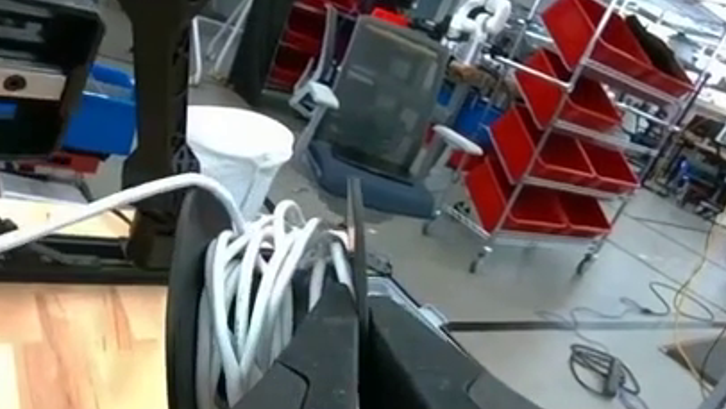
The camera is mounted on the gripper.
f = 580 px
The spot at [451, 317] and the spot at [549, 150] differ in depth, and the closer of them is the spot at [451, 317].
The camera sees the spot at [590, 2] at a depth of 3.10 meters.
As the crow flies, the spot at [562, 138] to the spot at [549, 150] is 0.12 meters.
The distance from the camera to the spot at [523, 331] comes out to 2.87 meters.
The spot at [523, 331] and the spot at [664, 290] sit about 2.11 meters from each other.
